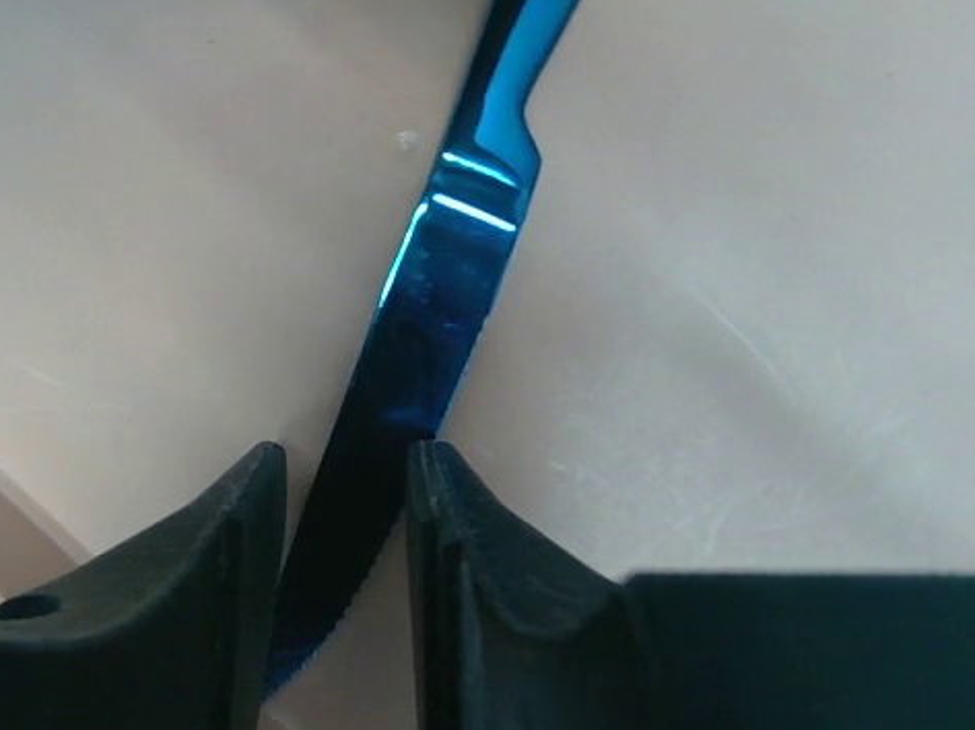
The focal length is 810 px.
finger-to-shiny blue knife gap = 0.037 meters.
